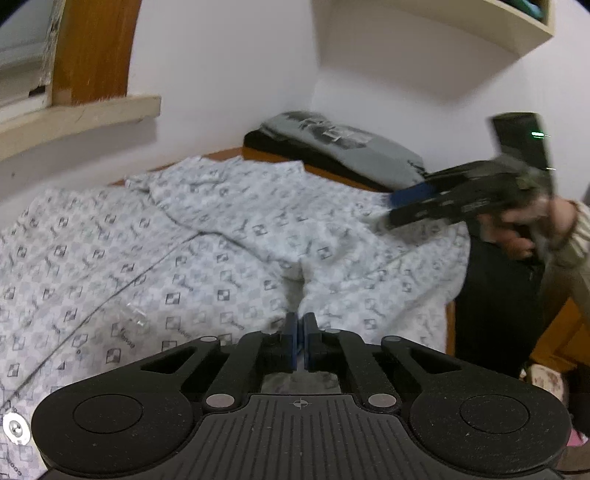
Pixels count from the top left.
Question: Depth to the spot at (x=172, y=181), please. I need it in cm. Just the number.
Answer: 28.6

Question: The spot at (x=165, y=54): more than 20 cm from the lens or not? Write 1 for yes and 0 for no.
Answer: 1

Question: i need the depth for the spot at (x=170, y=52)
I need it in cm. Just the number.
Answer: 27.0

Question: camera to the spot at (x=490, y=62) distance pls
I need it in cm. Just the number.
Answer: 45.6

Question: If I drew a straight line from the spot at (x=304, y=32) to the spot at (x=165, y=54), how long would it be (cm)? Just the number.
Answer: 40.9

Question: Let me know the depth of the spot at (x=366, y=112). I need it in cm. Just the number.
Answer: 68.4

